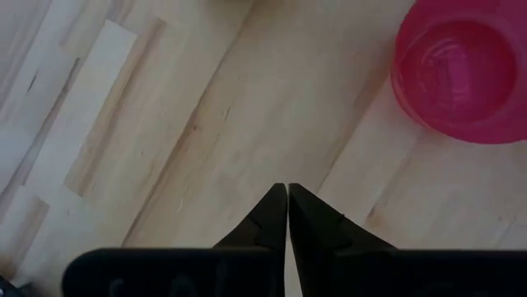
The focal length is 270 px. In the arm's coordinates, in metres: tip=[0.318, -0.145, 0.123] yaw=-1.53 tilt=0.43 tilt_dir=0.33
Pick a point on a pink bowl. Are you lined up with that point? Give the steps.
Pink bowl: at (461, 70)
Going straight down, the gripper lands at: (296, 181)
Error right in the image ~ 0.138 m
Error up in the image ~ 0.092 m
Image right, in the arm's axes = (cos(yaw), sin(yaw)) = (cos(-1.53), sin(-1.53)) = (0.041, -0.999)
Image up, in the arm's axes = (-sin(yaw), cos(yaw)) = (0.999, 0.041)
Move = error right * image right + error up * image up = 0.138 * (0.041, -0.999) + 0.092 * (0.999, 0.041) = (0.098, -0.134) m
New position = tip + move = (0.318, -0.145) + (0.098, -0.134) = (0.416, -0.279) m
Distance to move = sqrt(0.098**2 + (-0.134)**2) = 0.166 m
Lined up (within 0.02 m)? 0.166 >= 0.02, so no
